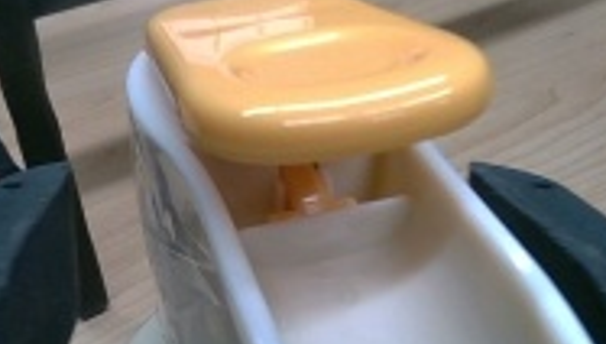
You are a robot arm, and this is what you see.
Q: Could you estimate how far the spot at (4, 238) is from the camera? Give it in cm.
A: 7.6
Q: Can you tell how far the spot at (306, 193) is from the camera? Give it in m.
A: 0.099
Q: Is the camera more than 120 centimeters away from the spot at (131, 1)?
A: No
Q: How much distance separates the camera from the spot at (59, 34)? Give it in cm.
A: 52.0
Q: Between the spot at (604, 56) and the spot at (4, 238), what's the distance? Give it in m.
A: 0.431
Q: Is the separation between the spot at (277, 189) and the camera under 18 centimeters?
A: Yes
